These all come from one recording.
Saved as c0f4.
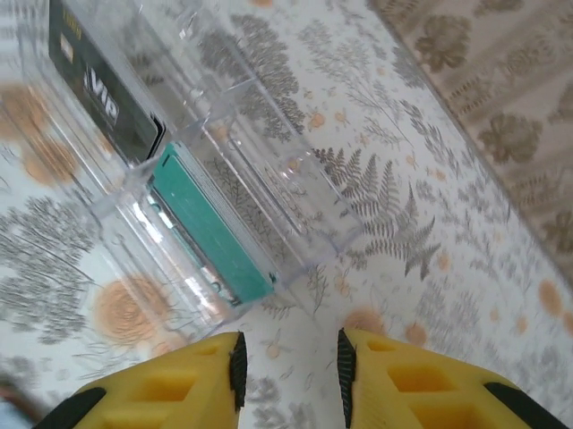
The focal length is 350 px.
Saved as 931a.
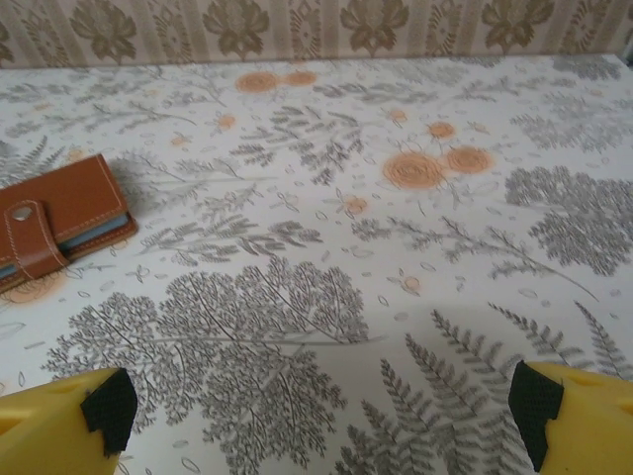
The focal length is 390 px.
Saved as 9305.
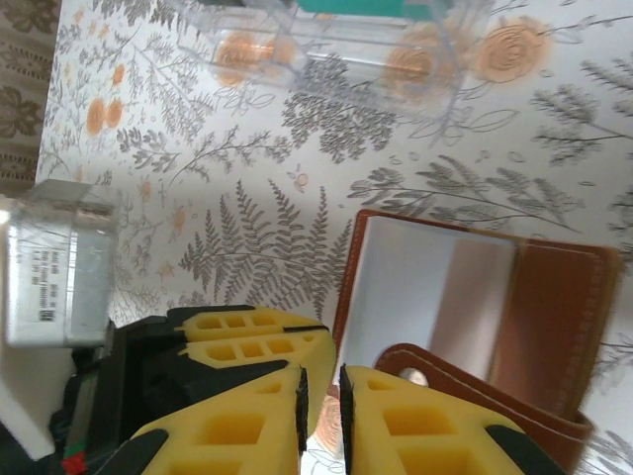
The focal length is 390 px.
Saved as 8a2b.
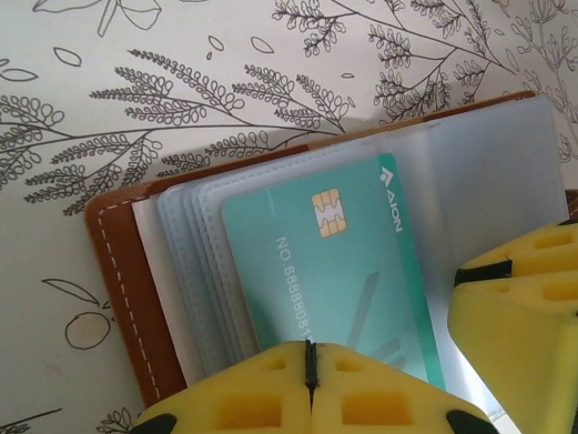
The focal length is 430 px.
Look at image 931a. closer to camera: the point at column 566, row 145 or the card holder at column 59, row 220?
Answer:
card holder at column 59, row 220
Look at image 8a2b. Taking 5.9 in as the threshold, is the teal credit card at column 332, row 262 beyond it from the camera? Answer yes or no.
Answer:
no
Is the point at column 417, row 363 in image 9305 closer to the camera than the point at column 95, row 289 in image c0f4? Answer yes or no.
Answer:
yes
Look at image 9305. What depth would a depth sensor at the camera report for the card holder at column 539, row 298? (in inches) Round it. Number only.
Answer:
6
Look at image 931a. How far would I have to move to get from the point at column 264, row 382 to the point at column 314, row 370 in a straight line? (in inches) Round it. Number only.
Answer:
1
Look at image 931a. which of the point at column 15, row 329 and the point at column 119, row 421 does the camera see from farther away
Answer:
point at column 15, row 329
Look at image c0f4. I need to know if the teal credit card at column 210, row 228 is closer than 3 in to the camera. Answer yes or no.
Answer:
no
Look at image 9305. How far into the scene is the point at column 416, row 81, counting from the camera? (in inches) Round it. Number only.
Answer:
8
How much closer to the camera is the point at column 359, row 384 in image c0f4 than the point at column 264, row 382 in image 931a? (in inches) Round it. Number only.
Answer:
4
